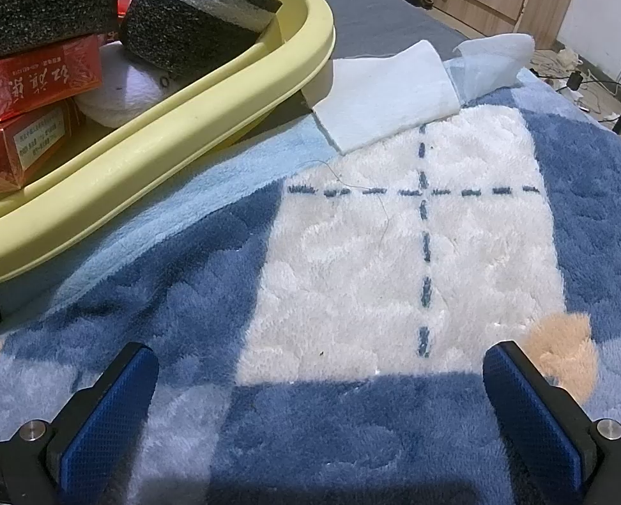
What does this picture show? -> A gripper with two blue-padded fingers is over a fuzzy blue and white checked blanket, with a yellow tub holding red boxes and dark foam-like pieces at the upper left and some white cloths at the top.
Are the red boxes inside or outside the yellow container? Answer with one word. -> Inside
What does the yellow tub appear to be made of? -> Smooth plastic
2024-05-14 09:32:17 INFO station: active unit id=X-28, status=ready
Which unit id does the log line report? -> X-28
So how far is the point seen at column 381, row 98 from the surface at column 236, row 103? Report lengths in mm. -> around 62 mm
Please determine how far apart the surface at column 64, row 207 and the surface at column 377, row 86 are. Report lengths in mm. -> around 138 mm
